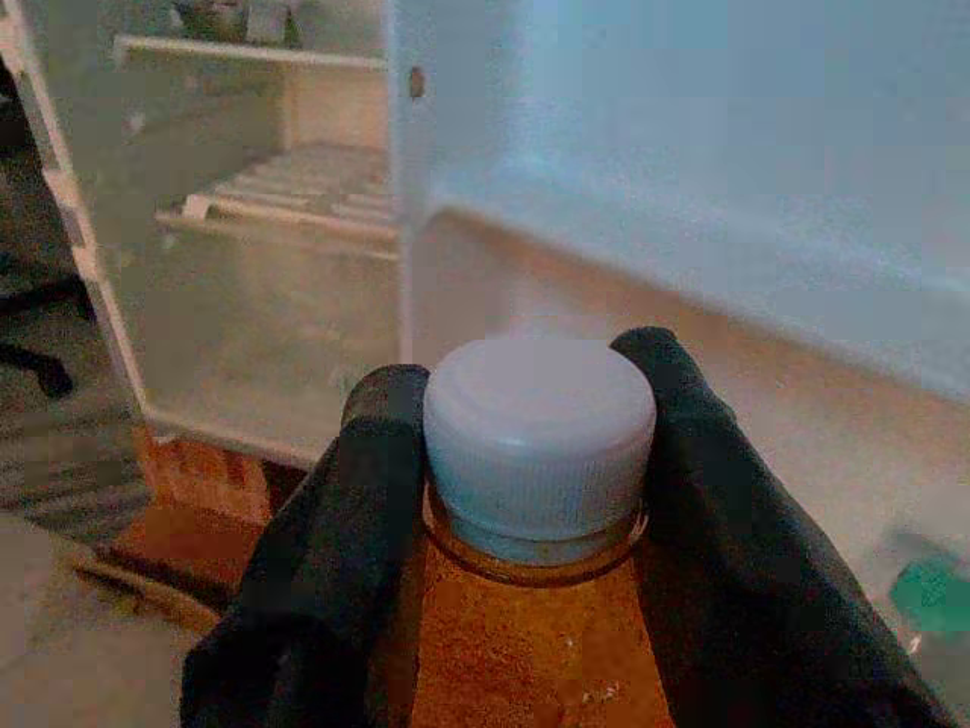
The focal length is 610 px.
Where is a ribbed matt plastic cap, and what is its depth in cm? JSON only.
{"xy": [538, 440], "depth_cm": 6.7}
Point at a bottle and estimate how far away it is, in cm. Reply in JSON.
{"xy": [535, 637], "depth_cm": 8.1}
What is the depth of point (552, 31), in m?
0.301
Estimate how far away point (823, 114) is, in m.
0.227
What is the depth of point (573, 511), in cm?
7.0
